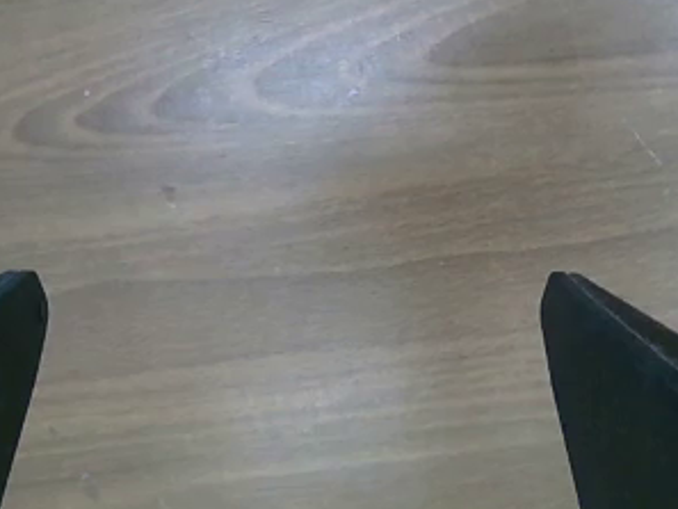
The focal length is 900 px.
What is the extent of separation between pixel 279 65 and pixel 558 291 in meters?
0.168

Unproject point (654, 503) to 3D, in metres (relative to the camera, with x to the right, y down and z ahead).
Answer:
(0.035, 0.028, 0.103)

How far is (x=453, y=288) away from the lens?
0.969 feet

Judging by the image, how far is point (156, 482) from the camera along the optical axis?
1.062ft

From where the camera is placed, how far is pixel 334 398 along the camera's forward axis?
12.14 inches

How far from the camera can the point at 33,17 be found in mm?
296

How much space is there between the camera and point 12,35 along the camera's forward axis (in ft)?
0.977

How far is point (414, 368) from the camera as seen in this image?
0.302 m

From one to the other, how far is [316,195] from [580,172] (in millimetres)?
85

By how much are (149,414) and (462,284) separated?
11.9 centimetres

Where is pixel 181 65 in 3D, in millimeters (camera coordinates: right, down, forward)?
(-52, -63, 292)

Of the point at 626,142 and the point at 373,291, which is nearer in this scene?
the point at 626,142

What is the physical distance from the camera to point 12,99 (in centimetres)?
30.2

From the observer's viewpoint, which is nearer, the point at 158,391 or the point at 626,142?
the point at 626,142

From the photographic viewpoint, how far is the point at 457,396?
30.2 cm

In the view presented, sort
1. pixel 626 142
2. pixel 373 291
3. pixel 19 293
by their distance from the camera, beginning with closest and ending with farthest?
1. pixel 19 293
2. pixel 626 142
3. pixel 373 291

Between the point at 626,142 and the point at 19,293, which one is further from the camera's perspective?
the point at 626,142

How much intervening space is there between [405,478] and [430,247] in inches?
3.15

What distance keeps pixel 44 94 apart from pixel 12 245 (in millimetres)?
55

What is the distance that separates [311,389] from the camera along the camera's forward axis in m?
0.309

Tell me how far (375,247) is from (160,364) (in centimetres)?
8.6

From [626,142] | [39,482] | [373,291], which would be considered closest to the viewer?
[626,142]

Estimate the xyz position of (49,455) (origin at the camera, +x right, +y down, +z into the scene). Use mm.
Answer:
(-105, 72, 327)
